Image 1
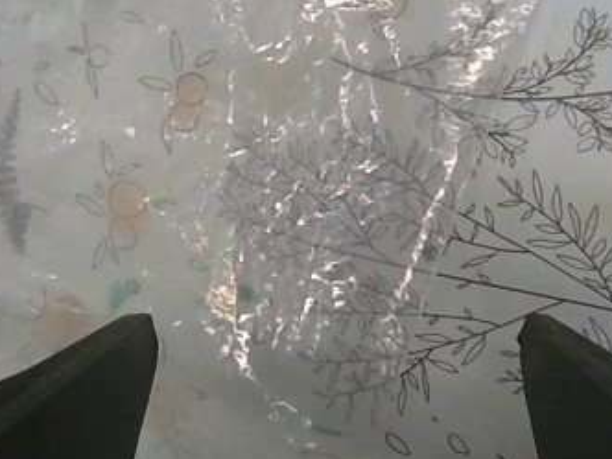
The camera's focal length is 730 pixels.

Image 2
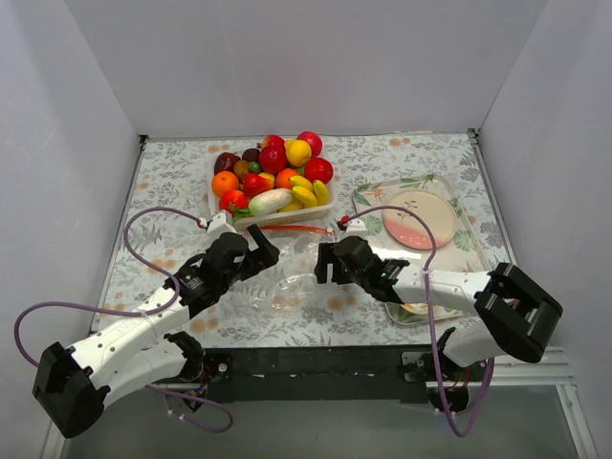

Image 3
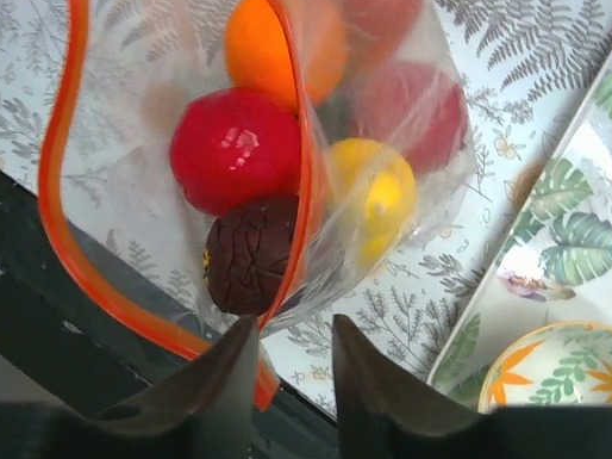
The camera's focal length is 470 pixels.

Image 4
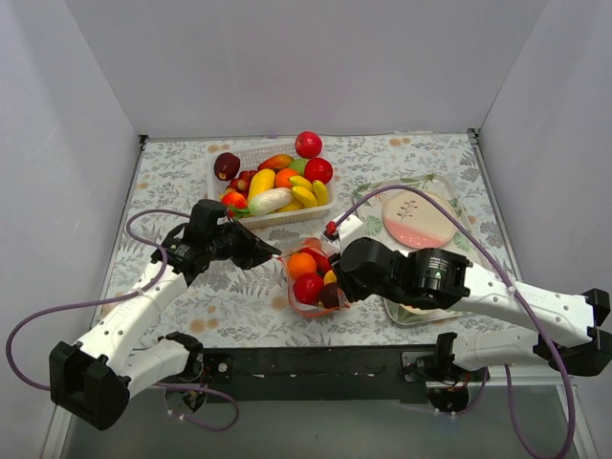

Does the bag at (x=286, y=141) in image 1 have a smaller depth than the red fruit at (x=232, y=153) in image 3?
yes
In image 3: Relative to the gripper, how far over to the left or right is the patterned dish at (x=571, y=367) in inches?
8 inches to the right
